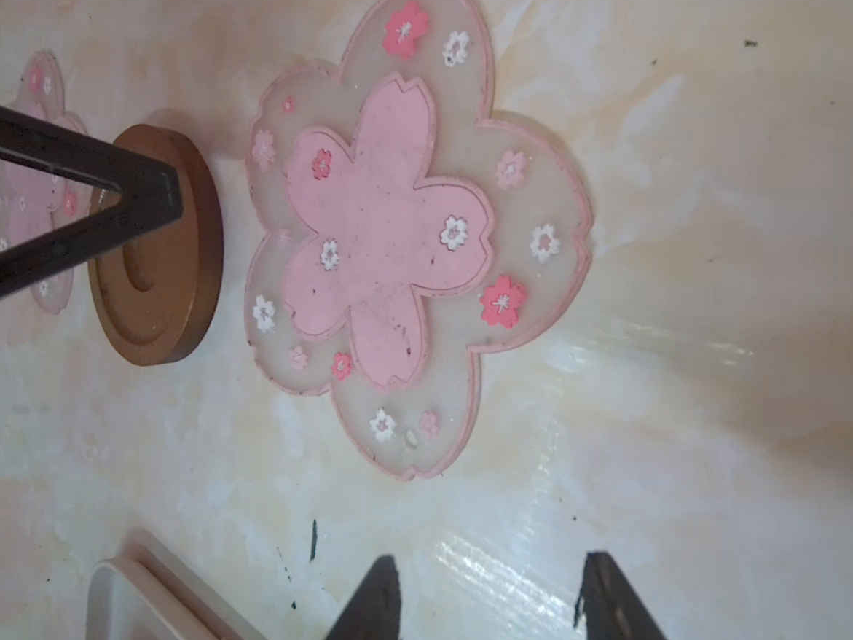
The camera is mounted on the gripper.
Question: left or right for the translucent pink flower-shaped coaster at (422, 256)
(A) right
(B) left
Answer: B

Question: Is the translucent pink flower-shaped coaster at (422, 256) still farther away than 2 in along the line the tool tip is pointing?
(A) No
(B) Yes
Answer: B

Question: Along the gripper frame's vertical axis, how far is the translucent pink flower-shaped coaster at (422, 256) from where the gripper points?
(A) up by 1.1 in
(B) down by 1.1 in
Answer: A

